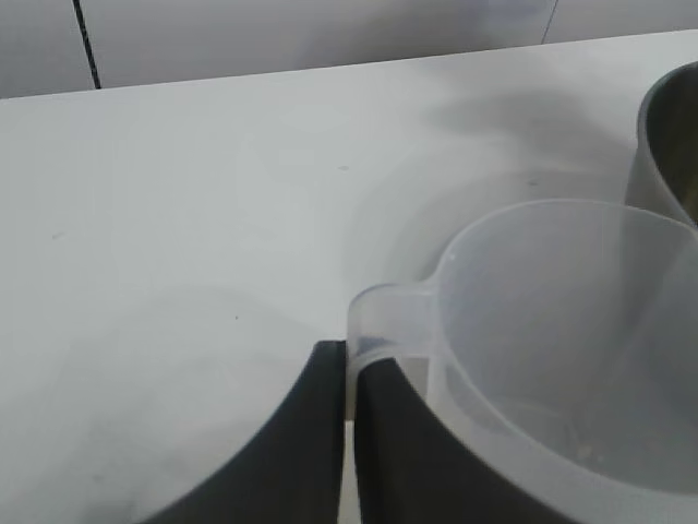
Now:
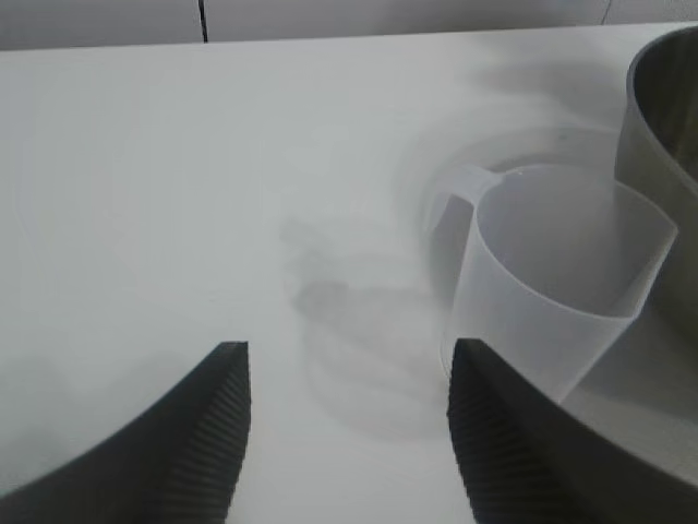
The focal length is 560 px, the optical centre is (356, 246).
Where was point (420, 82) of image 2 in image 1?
[360, 126]
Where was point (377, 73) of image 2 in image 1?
[308, 119]
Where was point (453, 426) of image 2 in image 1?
on the gripper
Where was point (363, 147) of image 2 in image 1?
[299, 221]
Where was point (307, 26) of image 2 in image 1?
[218, 62]
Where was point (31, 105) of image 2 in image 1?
out of view
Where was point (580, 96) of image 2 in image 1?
[544, 131]
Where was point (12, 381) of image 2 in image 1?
out of view
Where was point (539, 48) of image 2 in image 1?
[489, 75]
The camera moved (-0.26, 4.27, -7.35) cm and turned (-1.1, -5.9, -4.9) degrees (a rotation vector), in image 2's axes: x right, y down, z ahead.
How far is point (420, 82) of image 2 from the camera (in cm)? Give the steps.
Same point in image 1: (360, 126)
Lens distortion: small
With the camera's turn undone = (360, 126) rotated by (1.1, 5.9, 4.9) degrees = (429, 117)
Disparity in y = 117 − 82 = 35 px
Pixels from centre = 117 − 246 = -129 px
Depth = (focal length × move down − pixels from centre × move ahead) ÷ disparity = (560 × 4.27 − (-129) × (-7.35)) ÷ 35 = (2391.2 − 948.15) ÷ 35 = 1443.05 ÷ 35 = 41.2 cm
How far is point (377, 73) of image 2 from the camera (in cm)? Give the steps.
Same point in image 1: (308, 119)
Lens distortion: small
With the camera's turn undone = (308, 119) rotated by (1.1, 5.9, 4.9) degrees = (377, 107)
Disparity in y = 107 − 73 = 34 px
Pixels from centre = 107 − 246 = -139 px
Depth = (focal length × move down − pixels from centre × move ahead) ÷ disparity = (560 × 4.27 − (-139) × (-7.35)) ÷ 34 = (2391.2 − 1021.65) ÷ 34 = 1369.55 ÷ 34 = 40.3 cm
